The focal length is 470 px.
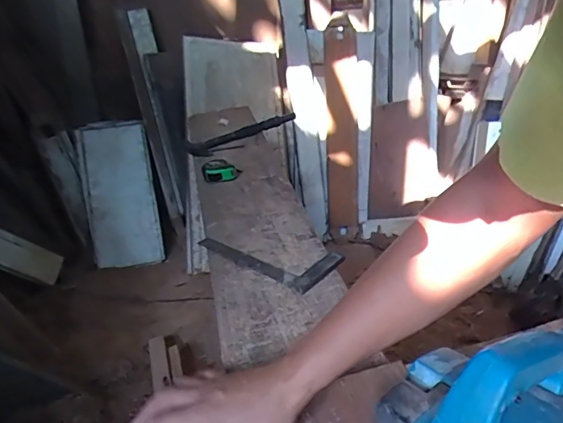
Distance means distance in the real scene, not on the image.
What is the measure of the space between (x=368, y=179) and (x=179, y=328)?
1.052 metres

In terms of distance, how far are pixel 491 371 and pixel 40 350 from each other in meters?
1.335

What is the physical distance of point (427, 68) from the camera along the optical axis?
201.6 centimetres

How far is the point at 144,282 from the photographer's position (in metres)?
1.753

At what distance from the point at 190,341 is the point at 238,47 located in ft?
4.381

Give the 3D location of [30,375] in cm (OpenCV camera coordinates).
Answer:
(-56.8, 37.1, 105.4)

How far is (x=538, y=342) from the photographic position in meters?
0.375

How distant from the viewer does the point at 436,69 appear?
2.037m

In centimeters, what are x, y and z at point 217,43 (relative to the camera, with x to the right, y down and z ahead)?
(-28.5, -74.3, 207.1)

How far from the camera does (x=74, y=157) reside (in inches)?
77.14

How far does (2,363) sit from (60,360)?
313 mm

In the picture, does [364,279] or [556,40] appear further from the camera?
[364,279]

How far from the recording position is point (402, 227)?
2099 mm

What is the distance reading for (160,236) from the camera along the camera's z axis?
1858mm

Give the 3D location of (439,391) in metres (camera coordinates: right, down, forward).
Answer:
(0.137, 0.156, 0.407)

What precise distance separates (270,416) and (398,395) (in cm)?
11.5

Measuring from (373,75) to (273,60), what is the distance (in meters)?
0.439

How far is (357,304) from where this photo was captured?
44.7cm

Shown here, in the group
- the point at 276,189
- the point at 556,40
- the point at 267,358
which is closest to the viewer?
the point at 556,40

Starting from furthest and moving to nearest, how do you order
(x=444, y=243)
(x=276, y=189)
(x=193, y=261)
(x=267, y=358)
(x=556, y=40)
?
1. (x=193, y=261)
2. (x=276, y=189)
3. (x=267, y=358)
4. (x=444, y=243)
5. (x=556, y=40)

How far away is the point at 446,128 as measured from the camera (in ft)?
7.324

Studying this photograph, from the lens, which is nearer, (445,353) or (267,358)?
(445,353)

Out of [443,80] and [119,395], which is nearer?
[119,395]
